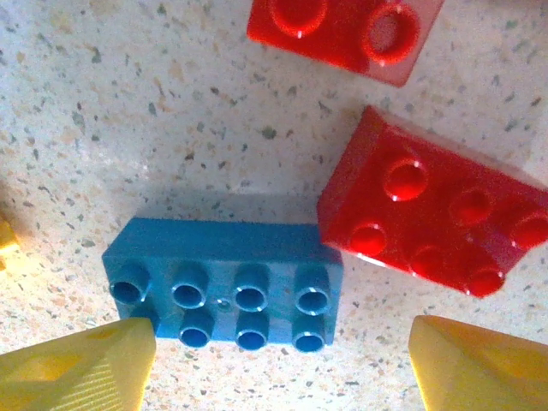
From the camera's view, would pushing the blue brick near (224, 257) on its right side make it slide toward the red brick near (437, 205)?
A) no
B) yes
A
Pick true or false: the red brick near (437, 205) is to the left of the blue brick near (224, 257).
A) false
B) true
A
